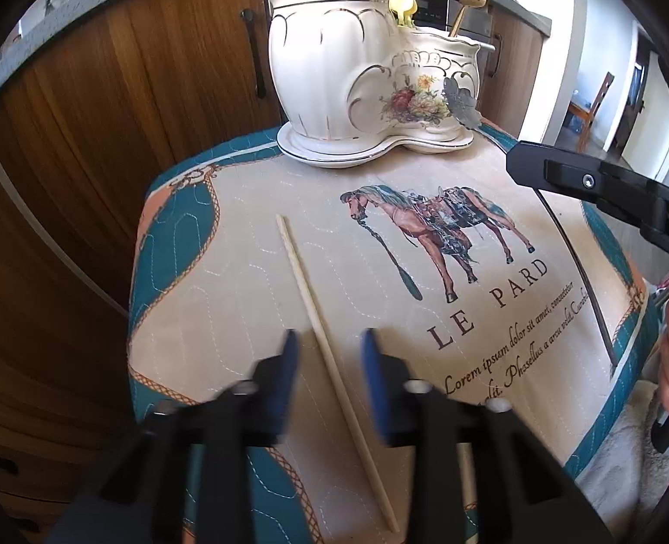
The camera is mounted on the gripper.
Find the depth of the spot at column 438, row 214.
Approx. 177 millimeters.
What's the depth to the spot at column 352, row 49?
Approx. 114 millimeters.
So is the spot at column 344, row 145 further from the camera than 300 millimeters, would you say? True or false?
False.
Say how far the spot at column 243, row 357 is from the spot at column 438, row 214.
Approx. 156 millimeters.
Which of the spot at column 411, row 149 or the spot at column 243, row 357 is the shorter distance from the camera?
The spot at column 243, row 357.
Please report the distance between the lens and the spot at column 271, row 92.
Approx. 343 millimeters.
